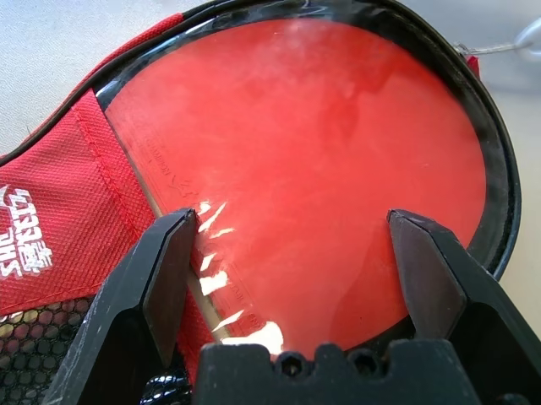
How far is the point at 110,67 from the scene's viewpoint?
5.76 inches

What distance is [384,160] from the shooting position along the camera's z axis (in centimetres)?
14.0

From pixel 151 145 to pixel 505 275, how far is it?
152mm

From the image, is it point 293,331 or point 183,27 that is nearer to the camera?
point 293,331

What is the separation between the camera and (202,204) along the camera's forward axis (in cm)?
12.8

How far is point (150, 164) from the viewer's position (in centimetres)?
13.1

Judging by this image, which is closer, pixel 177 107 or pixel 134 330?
pixel 134 330

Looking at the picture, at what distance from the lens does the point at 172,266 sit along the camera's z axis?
0.097 metres

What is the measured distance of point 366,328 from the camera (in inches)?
4.52

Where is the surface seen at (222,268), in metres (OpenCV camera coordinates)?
(-0.015, 0.024, 0.119)

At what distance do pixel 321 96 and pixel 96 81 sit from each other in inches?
3.91

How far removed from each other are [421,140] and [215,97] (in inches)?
3.65

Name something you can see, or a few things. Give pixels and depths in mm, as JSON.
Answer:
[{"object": "ping-pong paddle", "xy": [313, 160], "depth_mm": 138}]

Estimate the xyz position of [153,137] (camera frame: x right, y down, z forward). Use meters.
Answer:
(-0.046, -0.027, 0.136)

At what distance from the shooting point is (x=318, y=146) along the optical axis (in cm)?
14.1

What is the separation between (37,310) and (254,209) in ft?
0.263

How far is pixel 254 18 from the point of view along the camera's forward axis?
6.58 inches

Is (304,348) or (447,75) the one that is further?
(447,75)
